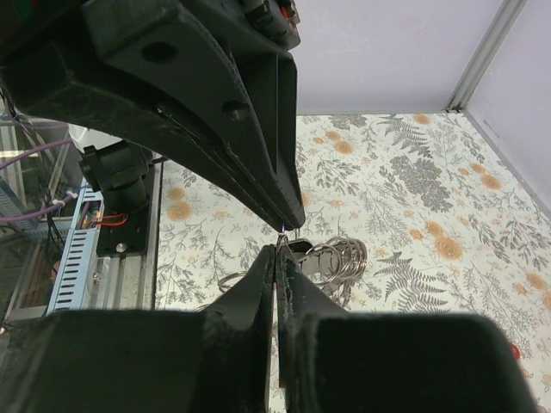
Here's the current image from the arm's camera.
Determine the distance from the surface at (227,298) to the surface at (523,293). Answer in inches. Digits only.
23.4
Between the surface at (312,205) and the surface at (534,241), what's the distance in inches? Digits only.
15.6
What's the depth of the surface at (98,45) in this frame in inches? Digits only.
2.8
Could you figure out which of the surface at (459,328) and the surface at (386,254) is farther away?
surface at (386,254)
